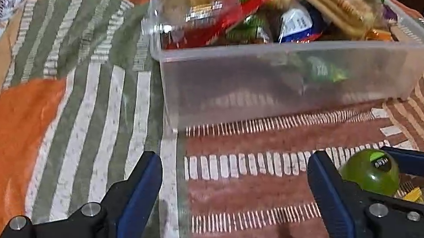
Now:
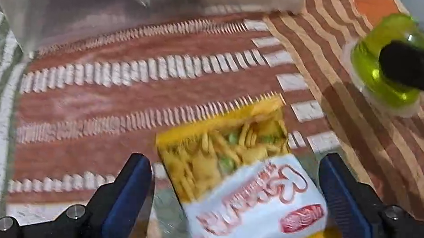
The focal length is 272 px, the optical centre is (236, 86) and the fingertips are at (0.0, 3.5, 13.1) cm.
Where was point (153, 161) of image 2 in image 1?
out of view
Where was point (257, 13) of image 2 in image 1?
[380, 100]
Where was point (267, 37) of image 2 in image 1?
[390, 125]
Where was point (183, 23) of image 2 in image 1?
[331, 112]
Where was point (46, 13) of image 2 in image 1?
[200, 93]
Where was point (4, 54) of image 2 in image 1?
[135, 121]
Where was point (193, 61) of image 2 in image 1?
[344, 152]
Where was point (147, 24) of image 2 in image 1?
[299, 112]
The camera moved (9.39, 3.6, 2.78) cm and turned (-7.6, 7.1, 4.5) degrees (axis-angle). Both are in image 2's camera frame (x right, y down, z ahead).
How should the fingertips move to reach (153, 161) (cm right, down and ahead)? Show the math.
Match in image 1: out of view, so can't triangulate
Estimated depth ≈ 13.4 cm
Right of the camera ≈ -4.3 cm
Down from the camera ≈ 3.9 cm
From the fingertips = (right, down, depth) - fingertips = (-4.3, 3.9, 13.4) - (0.0, 3.5, 13.1) = (-4.3, 0.4, 0.3) cm
If I closed now, would that point be between the fingertips? maybe
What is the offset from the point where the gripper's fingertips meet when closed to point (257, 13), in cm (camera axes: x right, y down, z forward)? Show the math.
Match in image 1: (380, 100)
Lens distortion: too large to triangulate
Estimated depth ≈ 23.9 cm
Right of the camera ≈ 1.9 cm
Down from the camera ≈ -6.6 cm
From the fingertips = (right, down, depth) - fingertips = (1.9, -6.6, 23.9) - (0.0, 3.5, 13.1) = (1.9, -10.1, 10.8) cm
If I closed now, would that point be between the fingertips? no
